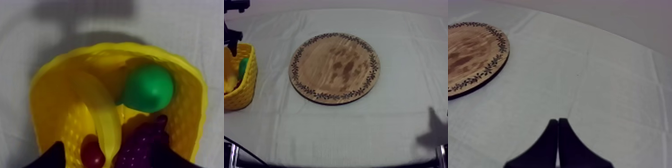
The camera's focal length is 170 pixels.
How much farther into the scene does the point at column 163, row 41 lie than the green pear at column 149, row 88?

approximately 4.4 cm

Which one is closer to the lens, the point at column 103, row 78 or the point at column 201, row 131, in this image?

the point at column 201, row 131

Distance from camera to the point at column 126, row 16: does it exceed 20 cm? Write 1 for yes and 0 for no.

1

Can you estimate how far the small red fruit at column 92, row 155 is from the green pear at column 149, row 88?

approximately 14.6 cm

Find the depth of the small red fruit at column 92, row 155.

approximately 26.1 cm

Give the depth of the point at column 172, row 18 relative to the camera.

approximately 23.7 cm

